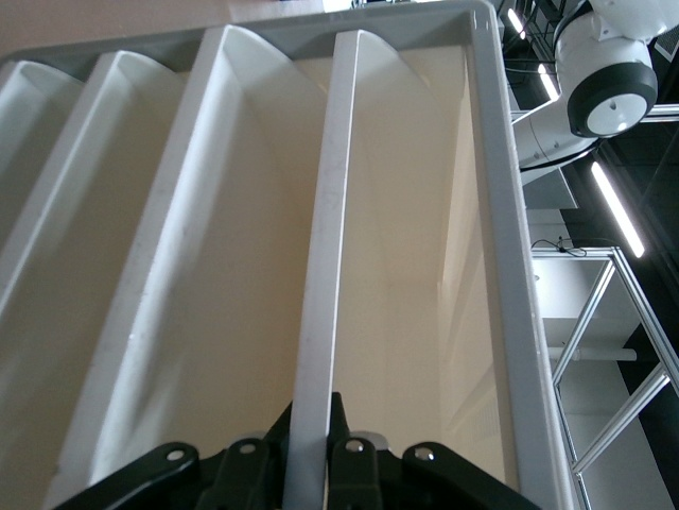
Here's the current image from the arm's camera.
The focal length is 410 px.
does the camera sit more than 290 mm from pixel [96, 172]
no

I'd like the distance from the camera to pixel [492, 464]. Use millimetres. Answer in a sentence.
I'd say 134 mm.

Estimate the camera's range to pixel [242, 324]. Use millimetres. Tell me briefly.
Maybe 225 mm.

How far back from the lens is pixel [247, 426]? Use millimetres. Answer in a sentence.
I'd say 232 mm.

